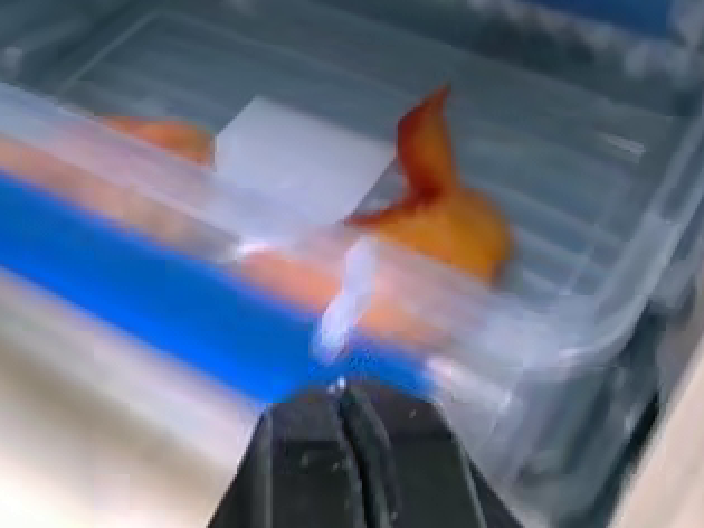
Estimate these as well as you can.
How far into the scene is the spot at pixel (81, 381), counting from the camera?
25.5 cm
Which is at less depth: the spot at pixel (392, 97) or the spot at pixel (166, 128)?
The spot at pixel (166, 128)
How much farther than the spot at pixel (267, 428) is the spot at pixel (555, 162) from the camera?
24.2 cm
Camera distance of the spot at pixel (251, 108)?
33.1 cm
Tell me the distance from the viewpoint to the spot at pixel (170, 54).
34.8 cm
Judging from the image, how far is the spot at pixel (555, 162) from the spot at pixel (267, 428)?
25.9 cm
